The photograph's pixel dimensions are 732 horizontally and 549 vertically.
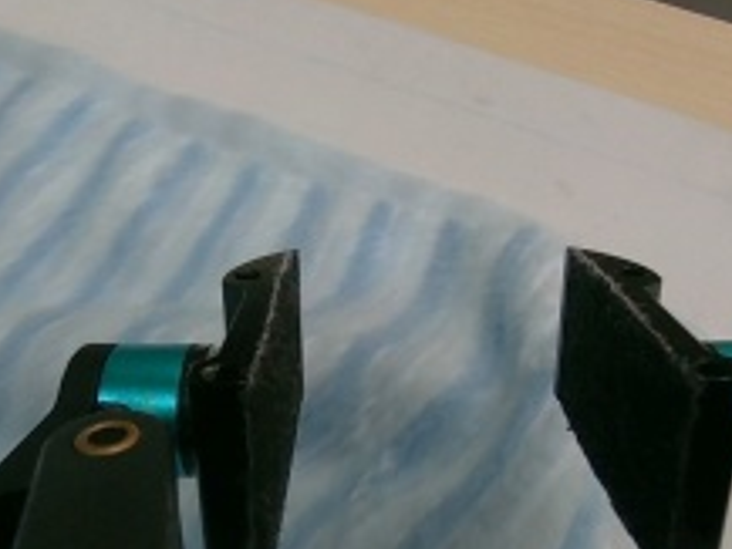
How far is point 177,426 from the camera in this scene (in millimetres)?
75

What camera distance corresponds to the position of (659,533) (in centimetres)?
7.4

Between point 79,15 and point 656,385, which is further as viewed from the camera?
point 79,15

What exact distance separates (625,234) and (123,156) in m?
0.132

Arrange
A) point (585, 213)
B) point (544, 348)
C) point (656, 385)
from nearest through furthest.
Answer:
point (656, 385) → point (544, 348) → point (585, 213)

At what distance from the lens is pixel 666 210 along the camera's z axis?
7.40 inches

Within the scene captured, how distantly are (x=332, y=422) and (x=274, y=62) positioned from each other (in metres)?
0.114

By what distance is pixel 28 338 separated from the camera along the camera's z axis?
16.5 centimetres

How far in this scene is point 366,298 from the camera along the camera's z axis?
17.2 centimetres

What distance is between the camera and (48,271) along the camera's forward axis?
175mm

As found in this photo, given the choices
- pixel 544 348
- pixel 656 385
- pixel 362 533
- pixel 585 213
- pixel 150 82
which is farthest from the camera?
pixel 150 82

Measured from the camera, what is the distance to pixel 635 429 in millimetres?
79

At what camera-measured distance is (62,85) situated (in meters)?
0.209

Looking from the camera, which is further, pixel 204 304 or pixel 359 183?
pixel 359 183

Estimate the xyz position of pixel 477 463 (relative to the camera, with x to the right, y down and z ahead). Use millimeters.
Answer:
(23, 39, 151)

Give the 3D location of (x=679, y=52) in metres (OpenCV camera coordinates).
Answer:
(0.098, -0.070, 0.231)

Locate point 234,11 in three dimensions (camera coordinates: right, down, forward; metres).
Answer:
(-0.041, -0.082, 0.228)

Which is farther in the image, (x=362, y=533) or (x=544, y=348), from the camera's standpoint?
(x=544, y=348)

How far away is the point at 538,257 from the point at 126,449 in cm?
13.2

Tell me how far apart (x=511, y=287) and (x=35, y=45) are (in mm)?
158

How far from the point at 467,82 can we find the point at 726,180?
0.075m

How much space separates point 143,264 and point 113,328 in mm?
18

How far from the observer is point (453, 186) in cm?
19.1
